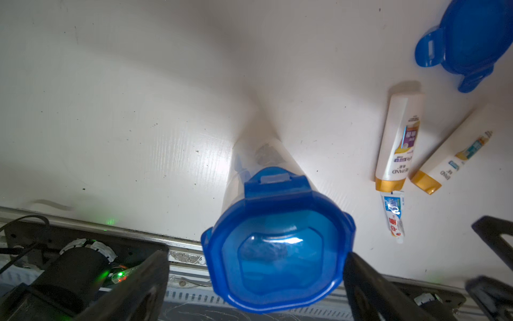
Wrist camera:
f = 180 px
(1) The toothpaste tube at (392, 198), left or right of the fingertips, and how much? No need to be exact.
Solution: right: 8 in
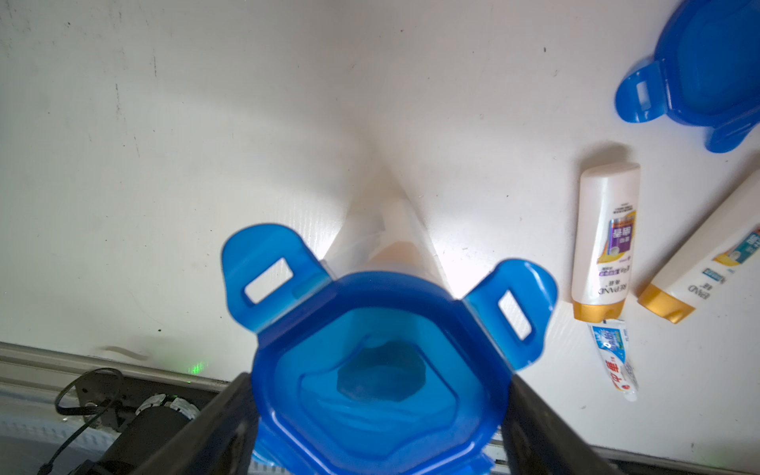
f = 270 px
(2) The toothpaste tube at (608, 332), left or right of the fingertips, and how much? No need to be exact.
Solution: right: 8 in
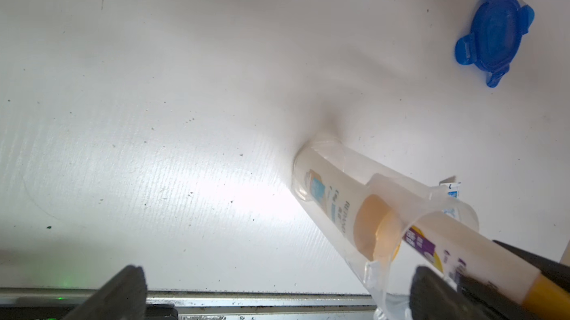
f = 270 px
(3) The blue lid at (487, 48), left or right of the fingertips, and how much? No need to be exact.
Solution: right: 10 in
